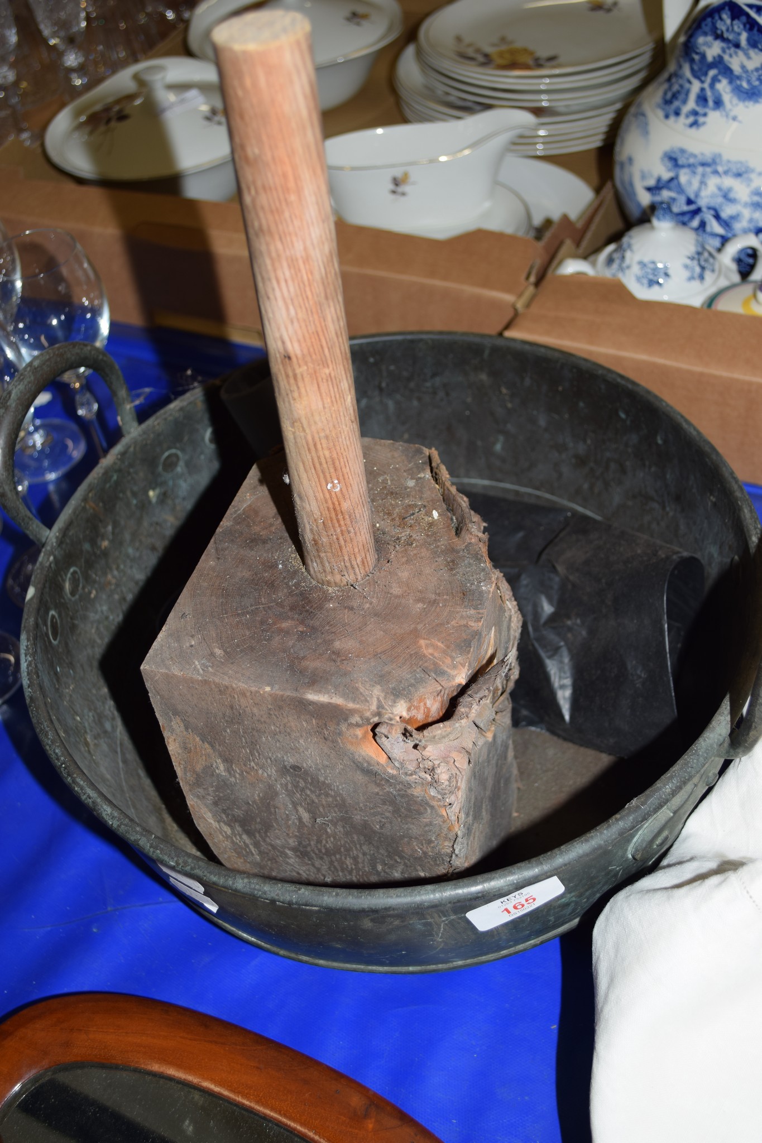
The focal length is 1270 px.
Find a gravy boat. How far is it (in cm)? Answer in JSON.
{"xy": [422, 169], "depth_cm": 109.6}
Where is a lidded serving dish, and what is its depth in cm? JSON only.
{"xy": [150, 131], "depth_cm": 121.9}
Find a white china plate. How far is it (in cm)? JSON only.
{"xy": [535, 77], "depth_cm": 119.2}
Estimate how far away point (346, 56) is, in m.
1.257
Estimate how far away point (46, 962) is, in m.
0.833
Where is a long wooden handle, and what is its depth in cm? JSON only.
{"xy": [298, 281], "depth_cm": 60.0}
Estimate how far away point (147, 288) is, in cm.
112.1
